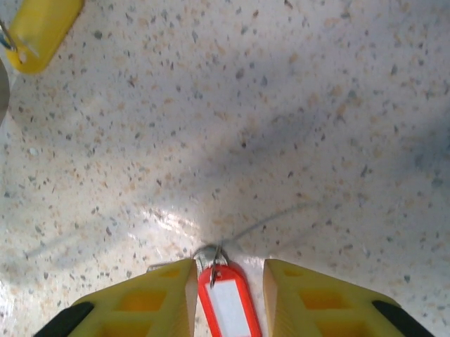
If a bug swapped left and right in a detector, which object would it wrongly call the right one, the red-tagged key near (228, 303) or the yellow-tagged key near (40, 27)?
the yellow-tagged key
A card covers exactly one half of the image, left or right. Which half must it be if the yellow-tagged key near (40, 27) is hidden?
left
